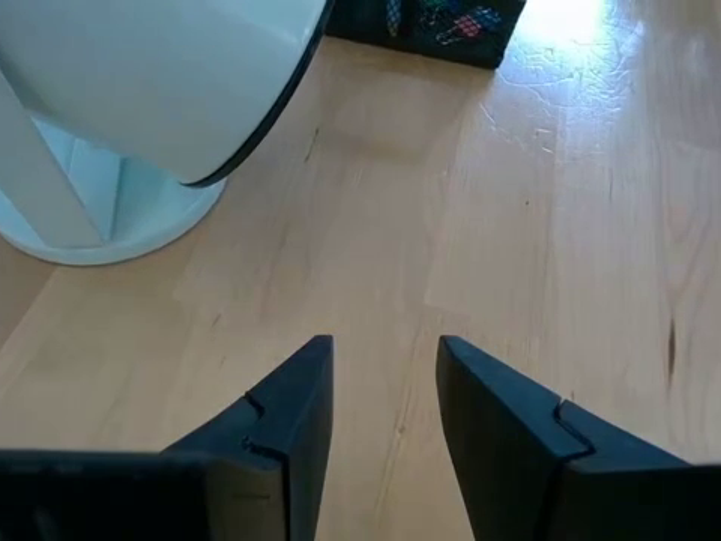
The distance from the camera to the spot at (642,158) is 25.1 centimeters.
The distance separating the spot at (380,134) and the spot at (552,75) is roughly 11.3 centimeters.
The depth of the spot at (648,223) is 22.9 centimeters.
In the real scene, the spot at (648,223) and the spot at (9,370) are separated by 26.8 centimeters, point to point.
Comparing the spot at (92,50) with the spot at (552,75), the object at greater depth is the spot at (552,75).
